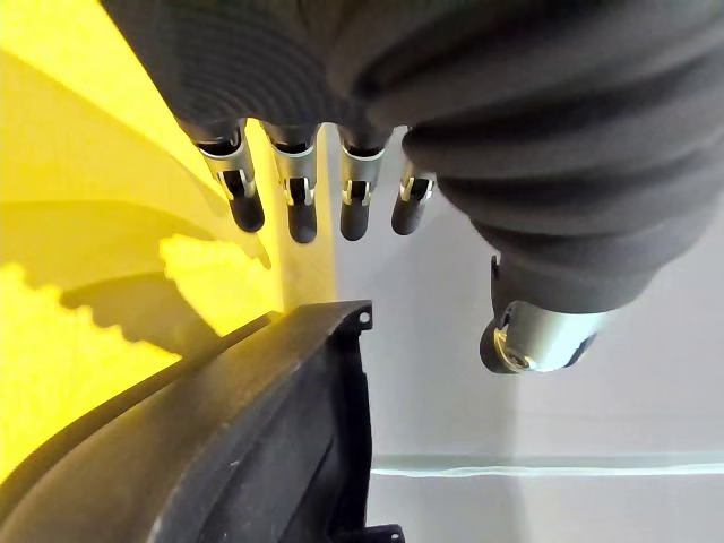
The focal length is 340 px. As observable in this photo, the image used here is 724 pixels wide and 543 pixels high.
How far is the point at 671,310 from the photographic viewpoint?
0.618 meters

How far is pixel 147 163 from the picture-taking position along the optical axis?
4.44 inches

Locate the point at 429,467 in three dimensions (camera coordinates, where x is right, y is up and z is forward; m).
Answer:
(0.112, -0.340, 0.636)

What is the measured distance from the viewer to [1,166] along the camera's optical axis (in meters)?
0.085

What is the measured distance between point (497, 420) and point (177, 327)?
2.102ft

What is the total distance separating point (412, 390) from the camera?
2.136 feet

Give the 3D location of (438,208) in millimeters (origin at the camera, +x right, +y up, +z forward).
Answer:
(136, 149, 670)

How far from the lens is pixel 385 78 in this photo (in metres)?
0.055

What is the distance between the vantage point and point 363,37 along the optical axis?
0.048m

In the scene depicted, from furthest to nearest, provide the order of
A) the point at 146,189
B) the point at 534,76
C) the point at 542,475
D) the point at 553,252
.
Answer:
1. the point at 542,475
2. the point at 146,189
3. the point at 553,252
4. the point at 534,76

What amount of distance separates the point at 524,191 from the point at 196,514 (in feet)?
0.270

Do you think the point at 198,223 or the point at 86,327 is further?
the point at 198,223

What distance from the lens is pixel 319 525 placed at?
0.157 m

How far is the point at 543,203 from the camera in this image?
60mm

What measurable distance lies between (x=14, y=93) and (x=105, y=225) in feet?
0.196

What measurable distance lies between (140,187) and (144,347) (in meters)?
0.050

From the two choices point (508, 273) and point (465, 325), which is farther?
point (465, 325)

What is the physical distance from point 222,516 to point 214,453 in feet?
0.179

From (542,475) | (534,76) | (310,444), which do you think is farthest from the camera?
(542,475)

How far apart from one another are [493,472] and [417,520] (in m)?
0.165

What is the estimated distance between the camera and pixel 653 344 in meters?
0.617

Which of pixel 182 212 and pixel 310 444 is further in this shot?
pixel 310 444

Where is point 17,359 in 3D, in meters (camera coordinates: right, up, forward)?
(-0.077, -0.016, 0.075)
